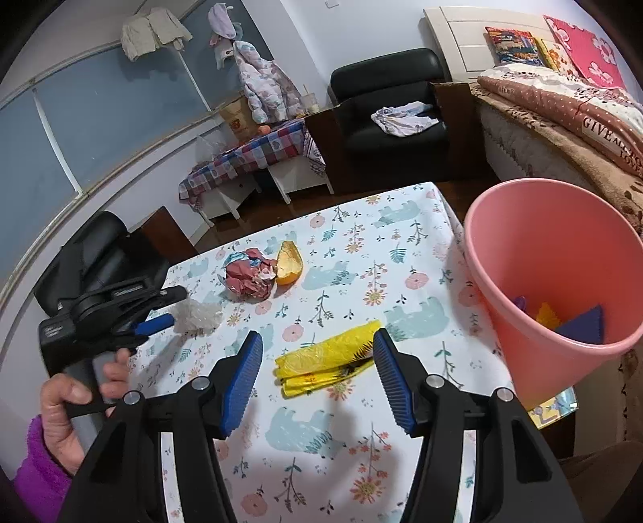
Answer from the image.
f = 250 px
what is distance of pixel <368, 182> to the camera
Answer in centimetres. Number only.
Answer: 134.7
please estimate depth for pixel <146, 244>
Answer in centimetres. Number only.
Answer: 99.7
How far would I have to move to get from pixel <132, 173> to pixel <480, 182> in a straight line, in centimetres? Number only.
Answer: 232.8
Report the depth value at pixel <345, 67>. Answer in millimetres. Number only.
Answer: 1312
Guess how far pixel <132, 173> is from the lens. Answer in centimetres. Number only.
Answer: 138.4
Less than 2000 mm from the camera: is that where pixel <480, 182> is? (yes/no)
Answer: Yes.
